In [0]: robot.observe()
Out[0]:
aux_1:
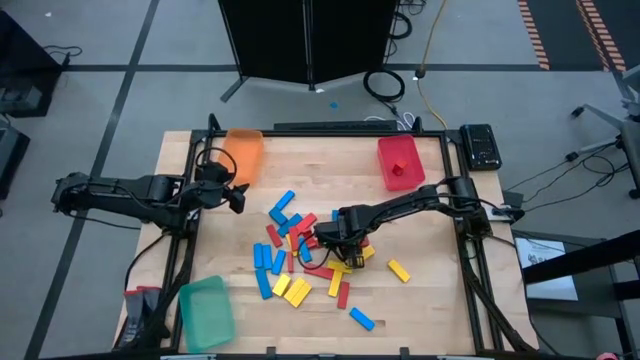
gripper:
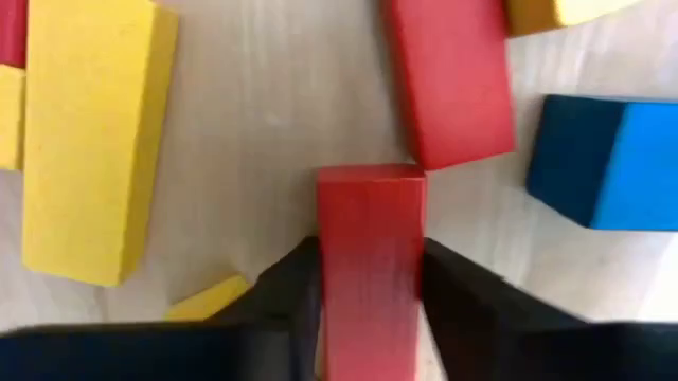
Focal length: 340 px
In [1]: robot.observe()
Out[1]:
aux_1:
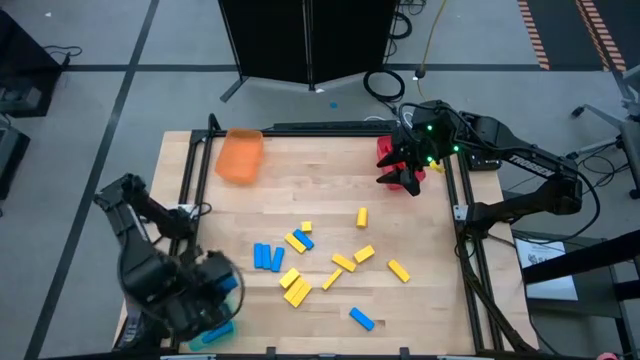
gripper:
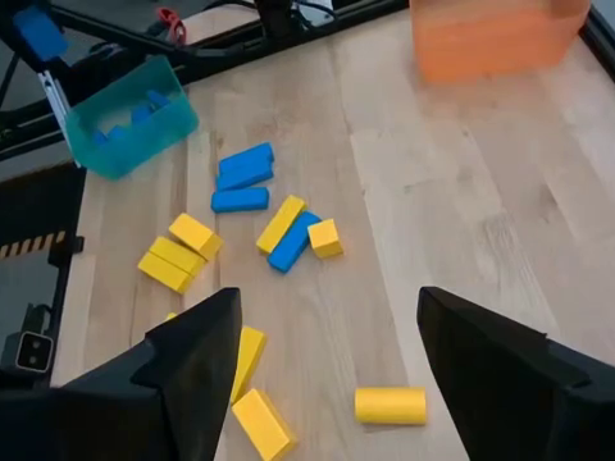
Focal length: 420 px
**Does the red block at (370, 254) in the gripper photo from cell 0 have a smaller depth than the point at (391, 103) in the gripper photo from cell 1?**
Yes

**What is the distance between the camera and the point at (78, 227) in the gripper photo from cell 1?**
Roughly 23.6 in

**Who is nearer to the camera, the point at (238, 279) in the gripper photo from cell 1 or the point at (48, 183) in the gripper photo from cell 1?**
The point at (238, 279) in the gripper photo from cell 1

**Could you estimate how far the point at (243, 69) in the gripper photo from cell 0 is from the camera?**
Roughly 3.3 in

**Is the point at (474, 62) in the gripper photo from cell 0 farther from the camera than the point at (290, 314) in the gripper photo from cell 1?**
No

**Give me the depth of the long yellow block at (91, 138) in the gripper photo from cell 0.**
Roughly 2.9 in

